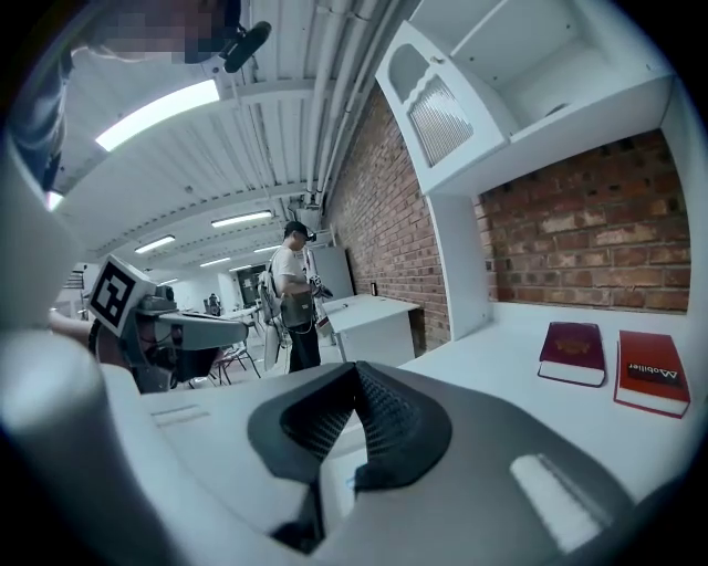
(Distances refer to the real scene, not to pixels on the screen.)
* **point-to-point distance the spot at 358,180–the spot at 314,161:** 0.68 metres
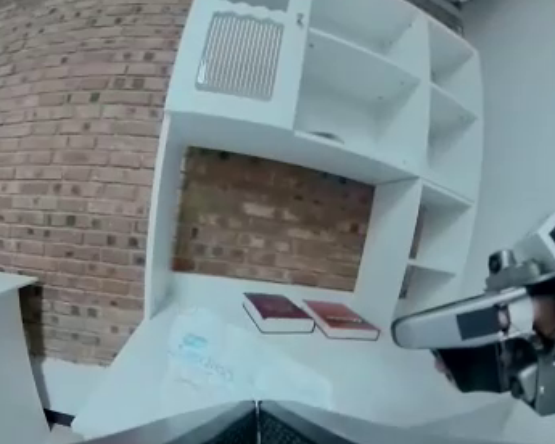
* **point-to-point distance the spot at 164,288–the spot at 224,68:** 0.62 metres
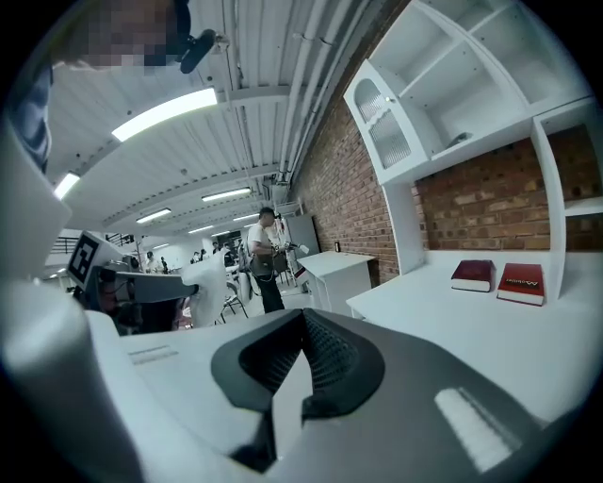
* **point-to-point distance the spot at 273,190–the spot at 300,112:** 2.44 metres
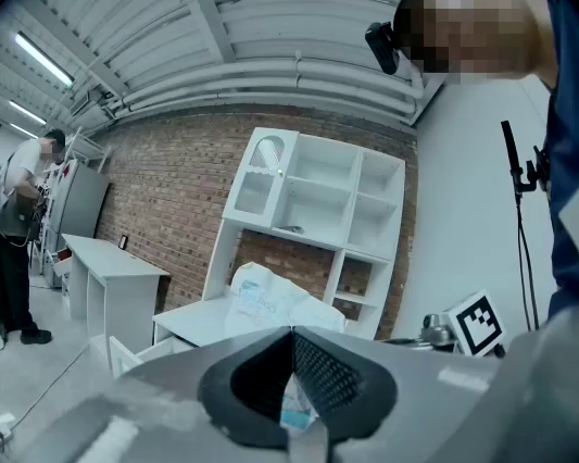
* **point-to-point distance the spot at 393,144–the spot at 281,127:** 0.99 metres
